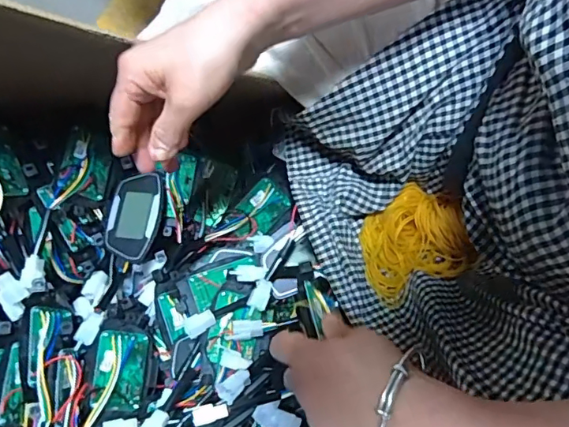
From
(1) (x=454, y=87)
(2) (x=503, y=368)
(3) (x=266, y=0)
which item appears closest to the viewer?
(3) (x=266, y=0)

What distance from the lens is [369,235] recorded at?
1.769 feet

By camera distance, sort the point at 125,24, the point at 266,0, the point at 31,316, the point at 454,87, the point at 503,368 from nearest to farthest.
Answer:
the point at 266,0 → the point at 503,368 → the point at 454,87 → the point at 31,316 → the point at 125,24

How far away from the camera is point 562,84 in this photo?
0.266 m

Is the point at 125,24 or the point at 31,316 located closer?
the point at 31,316

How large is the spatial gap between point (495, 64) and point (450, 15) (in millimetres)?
60

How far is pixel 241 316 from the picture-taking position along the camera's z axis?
1.739 ft

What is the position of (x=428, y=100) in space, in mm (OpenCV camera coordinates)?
(132, -101, 458)

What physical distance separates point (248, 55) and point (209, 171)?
26.5cm

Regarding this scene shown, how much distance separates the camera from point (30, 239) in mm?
563

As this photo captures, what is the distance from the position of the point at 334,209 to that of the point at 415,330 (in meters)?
0.152

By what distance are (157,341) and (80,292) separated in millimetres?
110

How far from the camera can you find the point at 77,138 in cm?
58.2

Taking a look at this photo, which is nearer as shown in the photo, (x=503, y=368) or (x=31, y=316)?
(x=503, y=368)

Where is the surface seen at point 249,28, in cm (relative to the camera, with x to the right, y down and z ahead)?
(-2.2, -12.1, 34.9)

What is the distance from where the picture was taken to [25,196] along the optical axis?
1.807 feet

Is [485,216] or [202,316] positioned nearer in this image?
[485,216]

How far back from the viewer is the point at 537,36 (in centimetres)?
28.3

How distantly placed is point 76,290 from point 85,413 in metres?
0.160

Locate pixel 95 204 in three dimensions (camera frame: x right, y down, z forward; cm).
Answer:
(-20.9, -0.7, 58.6)

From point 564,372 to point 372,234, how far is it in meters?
0.240

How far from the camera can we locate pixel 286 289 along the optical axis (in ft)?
1.783

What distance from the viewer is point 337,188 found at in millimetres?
551
